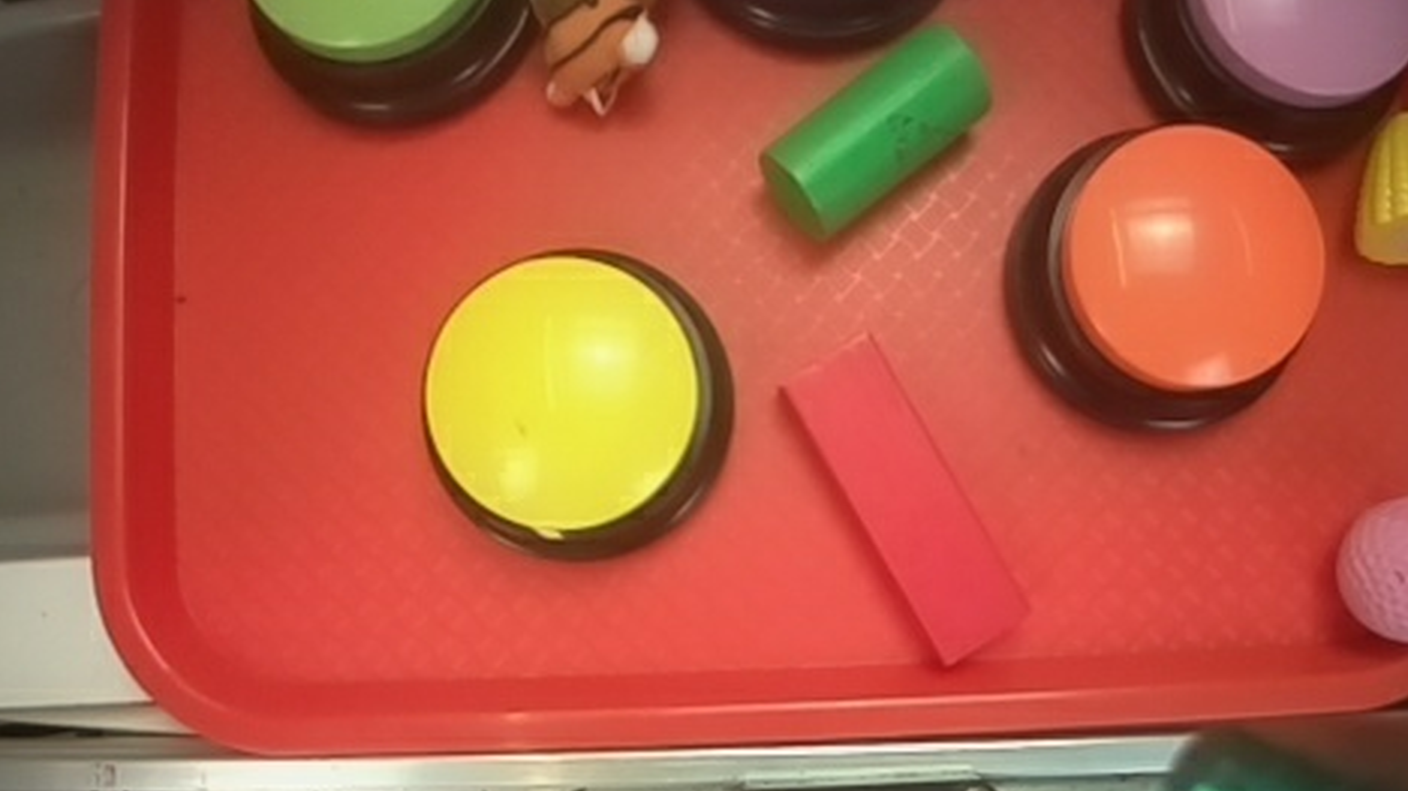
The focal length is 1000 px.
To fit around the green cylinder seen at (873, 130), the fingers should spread 3 cm.
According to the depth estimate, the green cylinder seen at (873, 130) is 27 cm from the camera.
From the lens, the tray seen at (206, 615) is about 29 cm away.
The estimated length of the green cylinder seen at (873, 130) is 7 cm.
